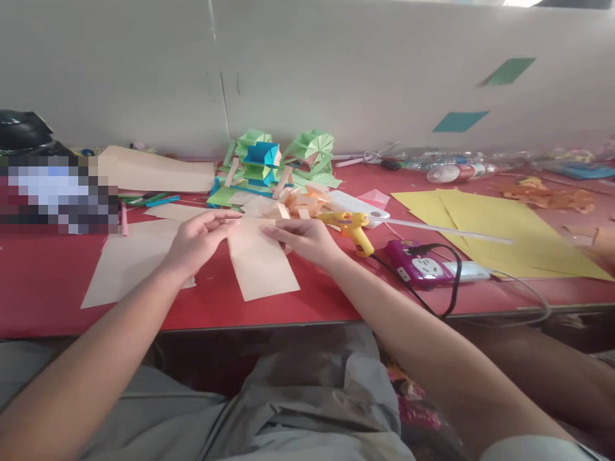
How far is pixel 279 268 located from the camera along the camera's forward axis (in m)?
0.25

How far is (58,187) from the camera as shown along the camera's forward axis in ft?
0.82

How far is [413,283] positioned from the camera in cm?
35.1

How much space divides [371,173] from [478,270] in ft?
1.40

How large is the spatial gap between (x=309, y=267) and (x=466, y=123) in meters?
0.73

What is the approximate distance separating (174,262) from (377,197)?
44.8 centimetres

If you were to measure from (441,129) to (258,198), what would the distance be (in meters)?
0.59

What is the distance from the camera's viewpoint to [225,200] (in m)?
0.43

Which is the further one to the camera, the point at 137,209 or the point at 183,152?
the point at 183,152

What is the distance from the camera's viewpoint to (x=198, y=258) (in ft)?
0.74

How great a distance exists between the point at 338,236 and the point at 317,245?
0.435 ft

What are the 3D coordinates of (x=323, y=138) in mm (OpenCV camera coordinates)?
(38, -311, 526)

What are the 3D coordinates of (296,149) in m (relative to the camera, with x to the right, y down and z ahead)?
(-0.032, -0.291, 0.542)

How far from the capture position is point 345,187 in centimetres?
56.8

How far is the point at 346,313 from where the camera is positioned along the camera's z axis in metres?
0.30

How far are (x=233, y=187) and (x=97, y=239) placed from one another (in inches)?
12.16

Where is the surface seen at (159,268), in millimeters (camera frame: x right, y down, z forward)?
(-174, 61, 209)

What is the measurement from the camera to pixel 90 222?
0.29 metres

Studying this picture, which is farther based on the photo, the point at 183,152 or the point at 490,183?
the point at 490,183

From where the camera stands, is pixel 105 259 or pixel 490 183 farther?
pixel 490 183

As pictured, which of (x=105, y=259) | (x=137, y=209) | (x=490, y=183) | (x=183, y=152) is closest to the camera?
(x=105, y=259)

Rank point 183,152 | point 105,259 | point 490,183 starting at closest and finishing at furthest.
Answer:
point 105,259 → point 183,152 → point 490,183

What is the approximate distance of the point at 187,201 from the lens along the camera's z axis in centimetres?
41.7
